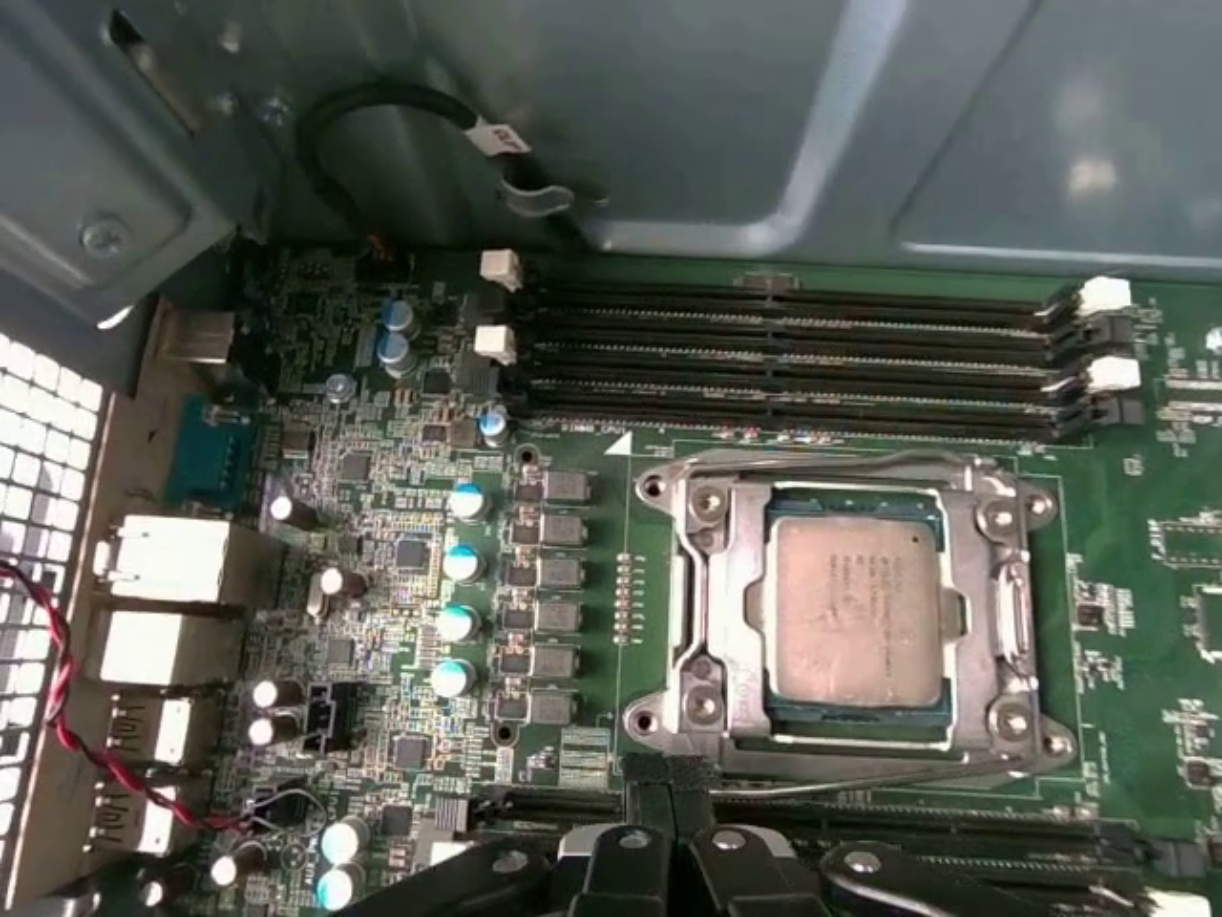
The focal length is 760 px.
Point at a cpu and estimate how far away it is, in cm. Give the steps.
Pixel: (856, 608)
Opposite edges: (852, 516), (852, 705)
Apparent span = 705 - 516 = 189 px
Actual span ≈ 4.3 cm
Depth = focal length × actual span / apparent span = 760 × 4.3 / 189 = 17.3 cm
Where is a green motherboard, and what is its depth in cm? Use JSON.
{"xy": [573, 631], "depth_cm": 17.4}
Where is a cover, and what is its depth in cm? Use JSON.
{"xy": [1009, 608], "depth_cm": 17.3}
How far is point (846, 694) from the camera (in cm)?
16.8
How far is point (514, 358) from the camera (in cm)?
18.1
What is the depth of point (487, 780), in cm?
17.2
